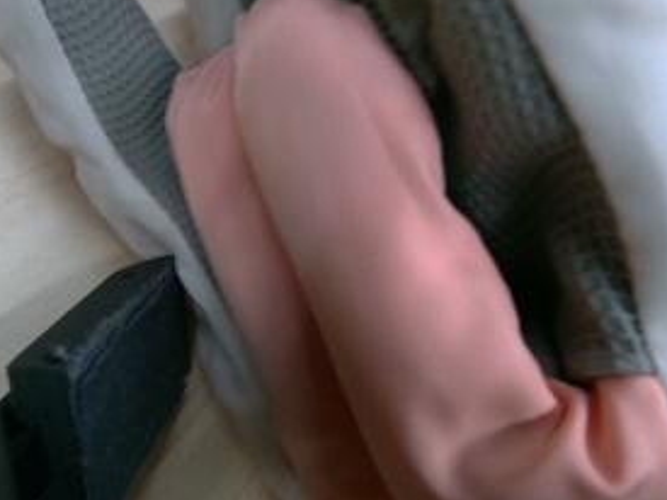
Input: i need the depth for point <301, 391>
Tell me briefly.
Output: Its depth is about 7.6 cm.
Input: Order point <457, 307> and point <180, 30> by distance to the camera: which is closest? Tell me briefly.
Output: Point <457, 307>.
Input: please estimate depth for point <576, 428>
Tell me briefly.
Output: I'd estimate 5.9 cm.
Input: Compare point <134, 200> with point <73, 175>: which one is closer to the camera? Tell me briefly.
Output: Point <134, 200> is closer.
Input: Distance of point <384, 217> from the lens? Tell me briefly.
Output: 6.1 cm, roughly.
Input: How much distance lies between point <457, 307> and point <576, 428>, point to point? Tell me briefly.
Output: I get 1.9 cm.
